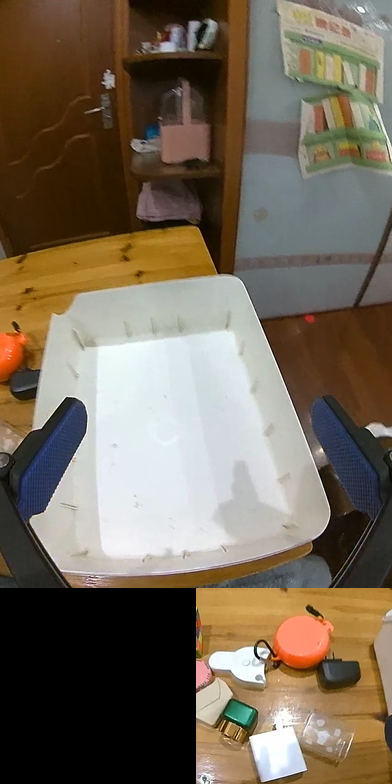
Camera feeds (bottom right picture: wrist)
Question: i need the depth for the white flat gadget seen at (241, 666)
Answer in centimeters. No need to be exact. Leave out the unit.
Answer: 30

Question: From the camera, how far is the black plug adapter seen at (338, 674)? Answer in centimeters. No need to be exact. Leave out the unit.
Answer: 31

Question: Can you measure the white square box seen at (278, 754) to the orange round case seen at (300, 642)? Answer in centimeters. No need to be exact. Leave out the unit.
Answer: 14

Question: Find the depth of the spot at pixel (354, 686). Answer in centimeters. No need to be exact. Leave out the unit.
Answer: 33

Question: If I'm looking through this camera, how far away is the white square box seen at (278, 754)? Answer in centimeters. No need to be exact. Leave out the unit.
Answer: 25

Question: Can you estimate how far the green-capped gold bottle seen at (238, 721) is from the spot at pixel (274, 641)? Answer in centimeters. No need to be exact. Leave out the unit.
Answer: 12

